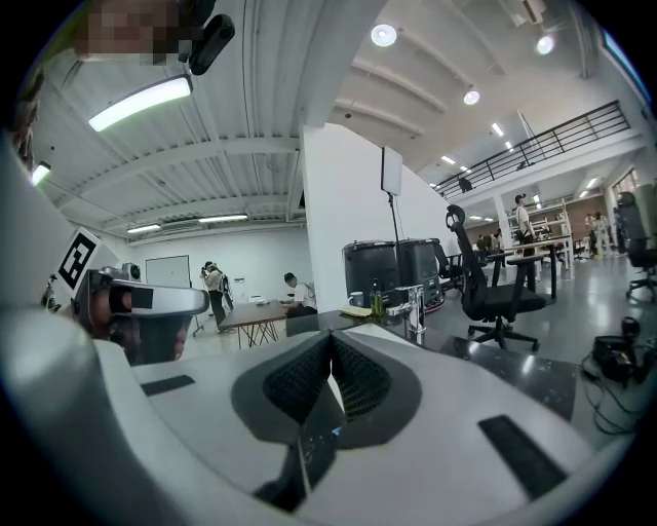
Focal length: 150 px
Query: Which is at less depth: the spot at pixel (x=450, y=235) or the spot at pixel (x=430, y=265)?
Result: The spot at pixel (x=430, y=265), by the look of it.
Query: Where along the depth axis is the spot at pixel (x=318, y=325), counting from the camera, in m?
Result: Around 0.72 meters.
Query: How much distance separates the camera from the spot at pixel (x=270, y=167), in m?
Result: It's 2.39 meters away.
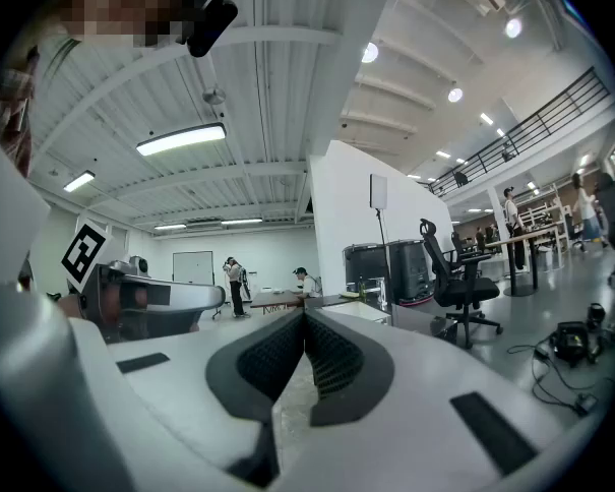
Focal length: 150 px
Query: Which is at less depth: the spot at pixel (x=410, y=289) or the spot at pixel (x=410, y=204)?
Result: The spot at pixel (x=410, y=289), by the look of it.
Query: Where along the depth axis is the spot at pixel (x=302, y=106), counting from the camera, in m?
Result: Around 1.45 meters.
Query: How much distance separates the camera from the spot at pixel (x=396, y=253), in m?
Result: It's 2.32 meters away.
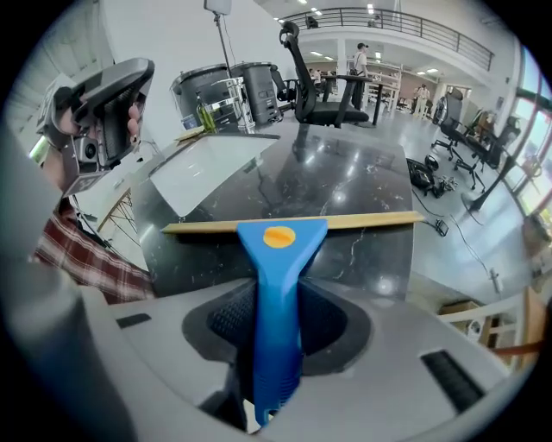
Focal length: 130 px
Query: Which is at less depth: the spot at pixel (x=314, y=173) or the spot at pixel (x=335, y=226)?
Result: The spot at pixel (x=335, y=226), by the look of it.
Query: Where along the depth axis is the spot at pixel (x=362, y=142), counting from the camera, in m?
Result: Around 0.25 meters.
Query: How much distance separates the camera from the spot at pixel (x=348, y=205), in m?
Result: It's 0.15 meters away.
